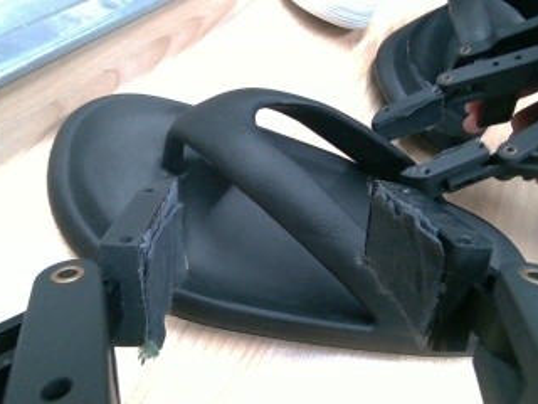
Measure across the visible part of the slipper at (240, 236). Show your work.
Physical span: about 11.4 cm
Opposite edges: (228, 327), (262, 89)
Span in pixels = sqrt((262 - 228)^2 + (327 - 89)^2) = 240 px
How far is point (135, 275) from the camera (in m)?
0.07
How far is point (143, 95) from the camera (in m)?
0.21
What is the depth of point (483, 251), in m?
0.07
